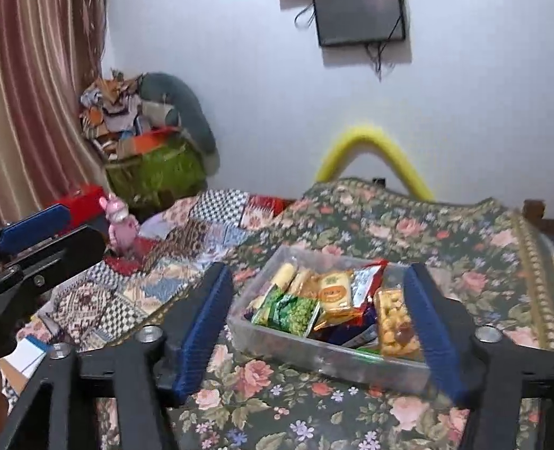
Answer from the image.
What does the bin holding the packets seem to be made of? It seems to be made of clear plastic.
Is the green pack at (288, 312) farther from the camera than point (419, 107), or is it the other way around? point (419, 107)
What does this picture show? A gripper with black and blue jaws is reaching towards a clear bin of packaged snacks on a floral-covered surface, with a patchwork cover, a pink toy and a curtain in the background.
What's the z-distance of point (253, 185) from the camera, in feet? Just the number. 6.2
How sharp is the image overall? It is somewhat soft, with fine details such as the print on the packets blurred.
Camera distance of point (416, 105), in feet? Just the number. 4.3
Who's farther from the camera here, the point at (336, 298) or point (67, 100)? point (67, 100)
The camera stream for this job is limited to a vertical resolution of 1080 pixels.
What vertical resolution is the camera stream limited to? 1080 pixels
